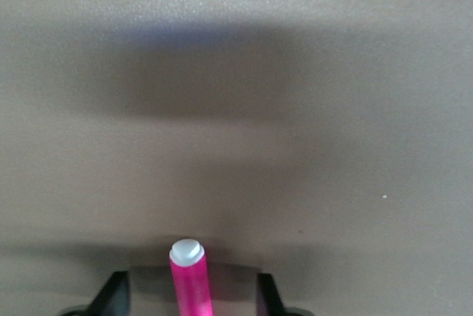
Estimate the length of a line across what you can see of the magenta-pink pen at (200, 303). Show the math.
Physical size ≈ 1.6 cm
Opposite edges: (178, 307), (212, 302)
Size in the image = √((212 - 178)² + (307 - 302)²) = 34 px
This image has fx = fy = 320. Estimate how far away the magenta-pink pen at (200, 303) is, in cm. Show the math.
Depth = focal length · physical size / size in the image = 320 · 1.6 / 34 = 15.1 cm
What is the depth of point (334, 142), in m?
0.129
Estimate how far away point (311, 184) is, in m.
0.136
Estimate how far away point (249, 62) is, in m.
0.118
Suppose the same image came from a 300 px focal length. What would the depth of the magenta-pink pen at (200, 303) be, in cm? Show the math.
Depth = focal length · physical size / size in the image = 300 · 1.6 / 34 = 14.1 cm
